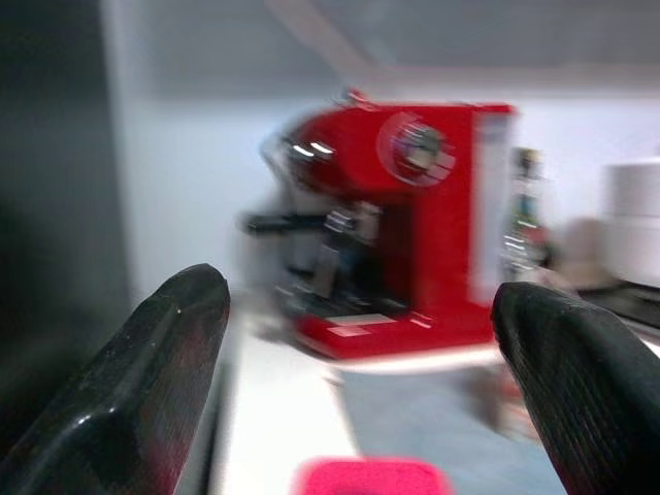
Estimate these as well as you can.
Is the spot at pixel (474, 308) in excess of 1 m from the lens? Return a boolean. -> false
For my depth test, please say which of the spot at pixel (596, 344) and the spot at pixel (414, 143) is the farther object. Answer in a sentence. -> The spot at pixel (414, 143) is the more distant one.
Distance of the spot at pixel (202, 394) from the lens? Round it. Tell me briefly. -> Estimated at 0.08 m.
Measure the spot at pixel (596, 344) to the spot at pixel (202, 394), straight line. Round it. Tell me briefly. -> Just about 0.07 m.
